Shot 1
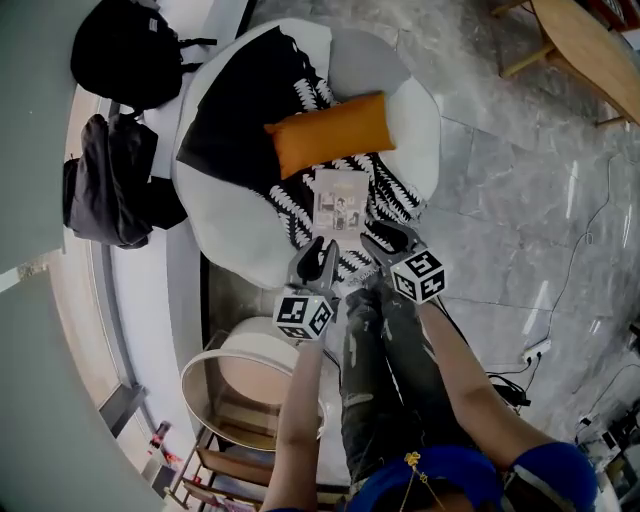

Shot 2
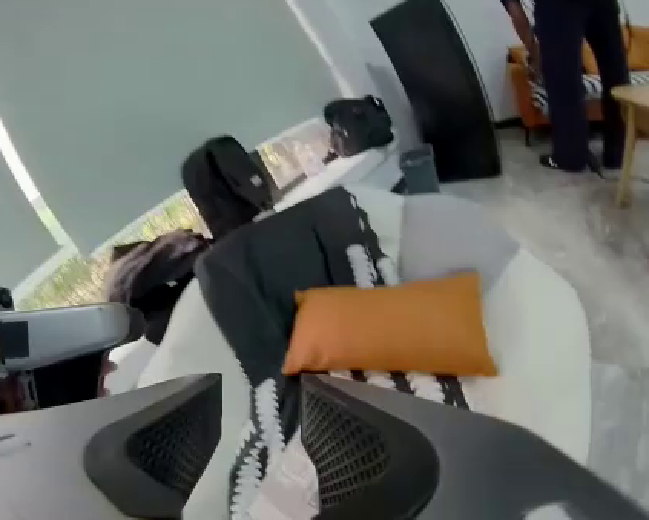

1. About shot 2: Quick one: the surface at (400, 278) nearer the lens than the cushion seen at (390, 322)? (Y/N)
N
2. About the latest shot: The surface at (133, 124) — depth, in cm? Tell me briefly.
I'd say 57.5 centimeters.
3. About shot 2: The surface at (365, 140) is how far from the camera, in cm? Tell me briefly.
123.8 centimeters, roughly.
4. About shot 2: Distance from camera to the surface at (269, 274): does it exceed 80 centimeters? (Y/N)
N
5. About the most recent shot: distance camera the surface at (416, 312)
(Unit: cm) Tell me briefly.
I'd say 38.1 centimeters.
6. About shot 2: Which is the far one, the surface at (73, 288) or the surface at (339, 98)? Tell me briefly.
Looks like the surface at (339, 98).
